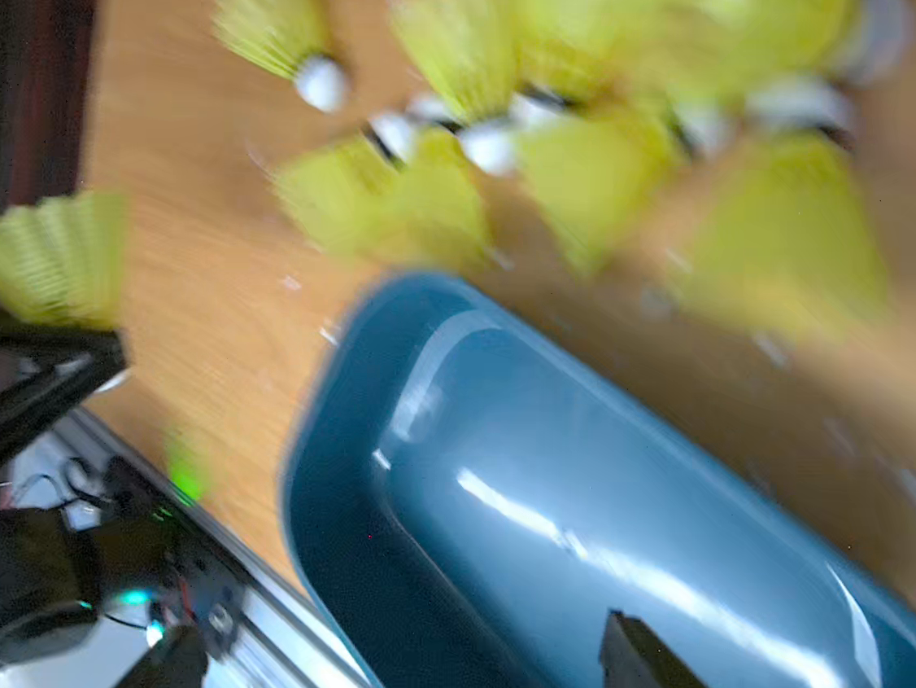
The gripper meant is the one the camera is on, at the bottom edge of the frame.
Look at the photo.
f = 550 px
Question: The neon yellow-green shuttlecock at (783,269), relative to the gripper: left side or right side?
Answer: Right

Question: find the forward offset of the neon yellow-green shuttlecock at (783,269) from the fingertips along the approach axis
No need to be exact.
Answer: 0.10 m

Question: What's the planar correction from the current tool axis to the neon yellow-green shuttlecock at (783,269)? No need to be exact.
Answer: Right by 0.13 m, up by 0.03 m

